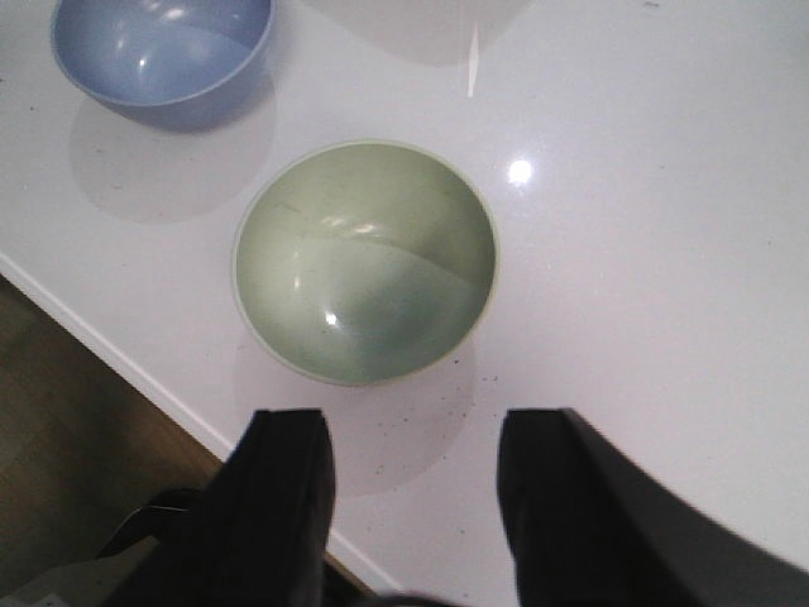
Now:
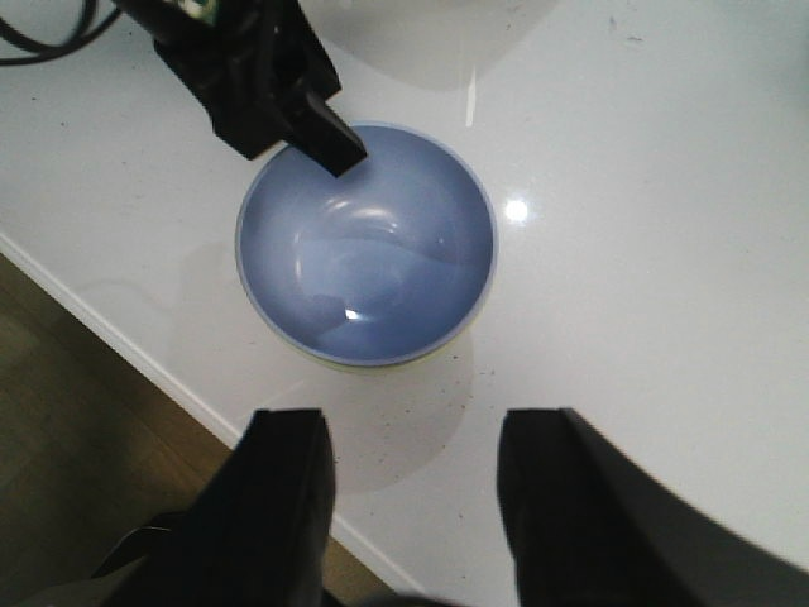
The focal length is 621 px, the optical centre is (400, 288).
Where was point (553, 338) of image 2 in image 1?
[559, 339]
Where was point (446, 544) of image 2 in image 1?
[448, 559]
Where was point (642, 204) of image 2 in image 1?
[655, 192]
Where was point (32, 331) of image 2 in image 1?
[29, 309]
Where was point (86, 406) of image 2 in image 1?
[87, 383]
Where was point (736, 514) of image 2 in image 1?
[750, 525]
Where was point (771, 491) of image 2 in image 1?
[787, 501]
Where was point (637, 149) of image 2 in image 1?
[650, 132]
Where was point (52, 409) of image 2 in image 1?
[52, 386]
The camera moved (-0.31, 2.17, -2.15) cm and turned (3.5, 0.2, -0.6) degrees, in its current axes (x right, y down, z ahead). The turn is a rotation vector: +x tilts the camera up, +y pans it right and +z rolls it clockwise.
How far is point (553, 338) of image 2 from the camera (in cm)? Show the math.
Same point in image 1: (559, 339)
Lens distortion: small
Without the rotation = (559, 339) rotated by (-3.5, -0.2, 0.6) degrees = (557, 379)
Parallax in y = 379 − 338 = 41 px
Pixels from centre = 379 − 288 = 91 px
Depth = (focal length × move down − pixels from centre × move ahead) / parallax = (621 × 2.17 − 91 × (-2.15)) / 41 = (1347.57 − (-195.65)) / 41 = 1543.22 / 41 = 37.6 cm
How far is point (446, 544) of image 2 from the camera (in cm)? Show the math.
Same point in image 1: (448, 559)
Lens distortion: small
Without the rotation = (448, 559) rotated by (-3.5, -0.2, 0.6) degrees = (444, 606)
Parallax in y = 606 − 544 = 62 px
Pixels from centre = 606 − 288 = 318 px
Depth = (focal length × move down − pixels from centre × move ahead) / parallax = (621 × 2.17 − 318 × (-2.15)) / 62 = (1347.57 − (-683.7)) / 62 = 2031.27 / 62 = 32.8 cm
